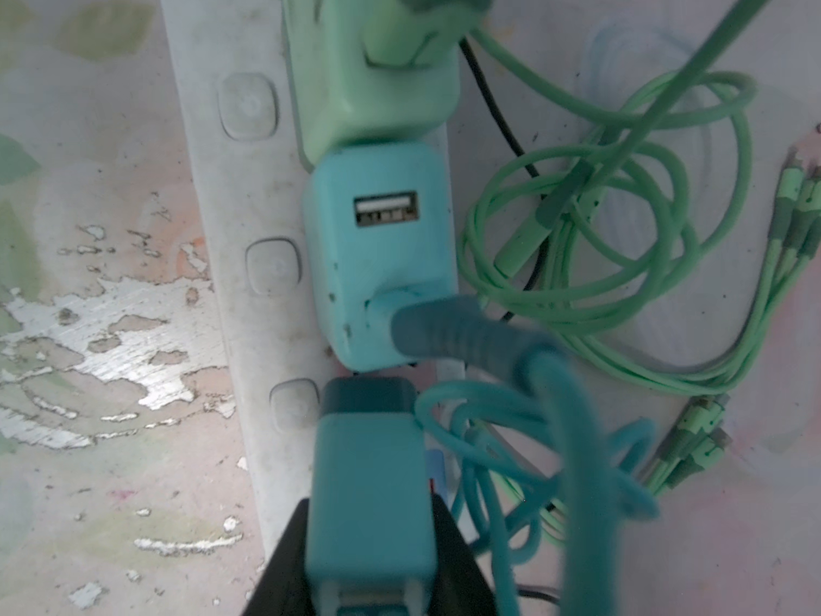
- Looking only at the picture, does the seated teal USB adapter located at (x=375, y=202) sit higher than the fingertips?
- Yes.
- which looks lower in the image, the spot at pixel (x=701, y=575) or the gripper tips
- The spot at pixel (x=701, y=575).
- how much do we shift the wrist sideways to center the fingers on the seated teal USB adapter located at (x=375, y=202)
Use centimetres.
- 0.3 centimetres to the right.
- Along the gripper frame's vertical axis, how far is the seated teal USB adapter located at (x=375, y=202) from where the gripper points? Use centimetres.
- 7.3 centimetres up.
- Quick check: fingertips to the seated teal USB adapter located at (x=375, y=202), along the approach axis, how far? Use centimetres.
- Around 0.7 centimetres.
